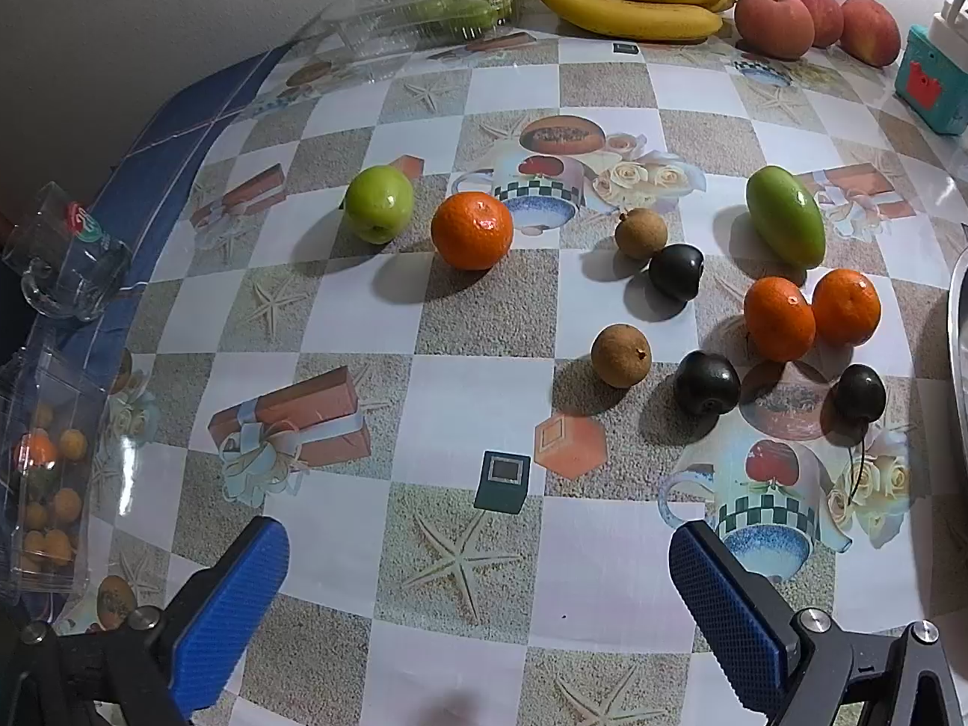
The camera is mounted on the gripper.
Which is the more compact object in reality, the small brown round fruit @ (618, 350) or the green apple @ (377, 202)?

The small brown round fruit.

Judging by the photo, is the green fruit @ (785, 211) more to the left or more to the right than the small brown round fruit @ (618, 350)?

Right.

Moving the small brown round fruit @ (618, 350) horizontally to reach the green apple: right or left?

Left.

